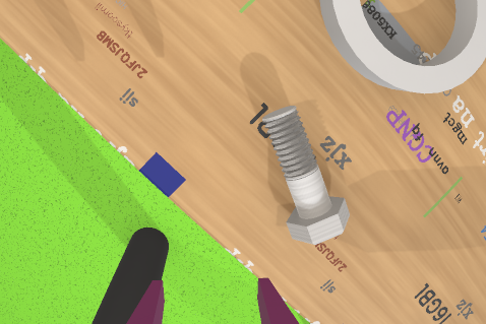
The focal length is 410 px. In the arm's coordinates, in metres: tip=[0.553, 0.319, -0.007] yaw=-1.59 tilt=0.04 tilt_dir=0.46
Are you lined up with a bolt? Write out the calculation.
Bolt: at (304, 181)
Spot straight below the gripper: (211, 220)
Offset right in the image ~ 0.048 m
Offset up in the image ~ 0.030 m
Image right, in the arm's axes = (cos(yaw), sin(yaw)) = (cos(-1.59), sin(-1.59)) = (-0.019, -1.000)
Image up, in the arm's axes = (-sin(yaw), cos(yaw)) = (1.000, -0.019)
Move = offset right * image right + offset up * image up = 0.048 * (-0.019, -1.000) + 0.030 * (1.000, -0.019) = (0.029, -0.049) m
New position = tip + move = (0.553, 0.319) + (0.029, -0.049) = (0.582, 0.270) m
Distance to move = sqrt(0.029**2 + (-0.049)**2) = 0.057 m
Lined up (within 0.02 m)? 0.057 >= 0.02, so no
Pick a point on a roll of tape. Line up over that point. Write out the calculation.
Roll of tape: at (363, 43)
Spot straight below the gripper: (211, 220)
Offset right in the image ~ 0.080 m
Offset up in the image ~ 0.103 m
Image right, in the arm's axes = (cos(yaw), sin(yaw)) = (cos(-1.59), sin(-1.59)) = (-0.019, -1.000)
Image up, in the arm's axes = (-sin(yaw), cos(yaw)) = (1.000, -0.019)
Move = offset right * image right + offset up * image up = 0.080 * (-0.019, -1.000) + 0.103 * (1.000, -0.019) = (0.101, -0.082) m
New position = tip + move = (0.553, 0.319) + (0.101, -0.082) = (0.654, 0.237) m
Distance to move = sqrt(0.101**2 + (-0.082)**2) = 0.130 m
Lined up before moving (within 0.02 m)? 0.130 >= 0.02, so no
